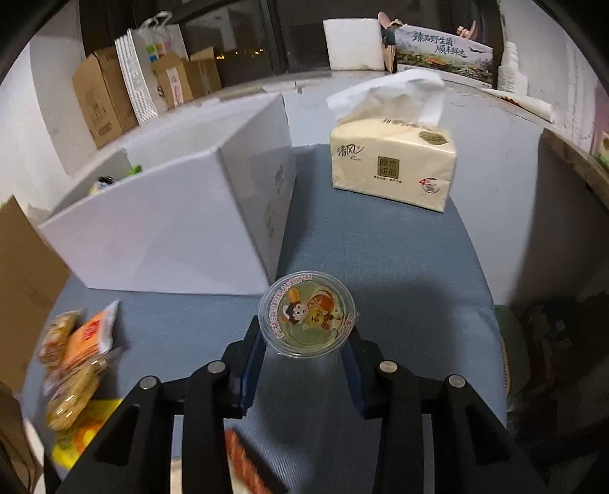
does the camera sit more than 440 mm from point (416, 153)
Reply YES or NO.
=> NO
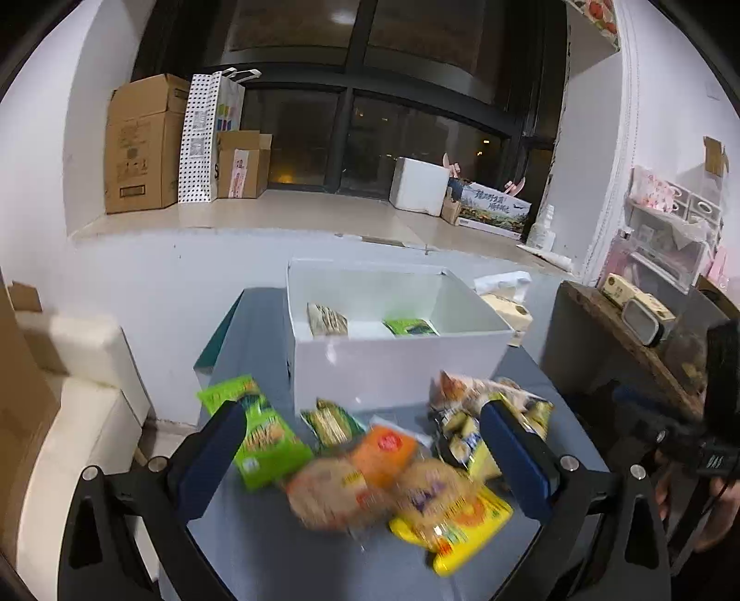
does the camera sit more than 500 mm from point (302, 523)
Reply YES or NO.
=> NO
